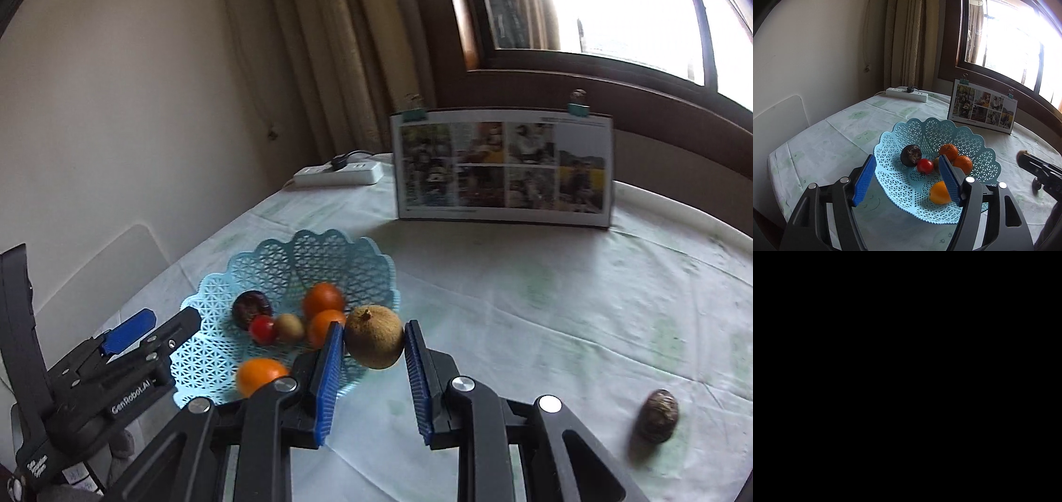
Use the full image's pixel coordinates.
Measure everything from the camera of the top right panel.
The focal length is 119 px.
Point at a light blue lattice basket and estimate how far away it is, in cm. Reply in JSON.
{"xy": [980, 154], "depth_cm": 20.0}
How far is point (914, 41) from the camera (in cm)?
59.7
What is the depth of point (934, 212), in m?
0.124
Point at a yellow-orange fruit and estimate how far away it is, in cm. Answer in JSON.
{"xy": [938, 193], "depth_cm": 14.1}
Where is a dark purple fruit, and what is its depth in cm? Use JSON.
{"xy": [910, 155], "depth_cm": 19.9}
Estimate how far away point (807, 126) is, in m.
0.486
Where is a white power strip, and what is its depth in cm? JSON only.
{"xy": [906, 94], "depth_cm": 49.7}
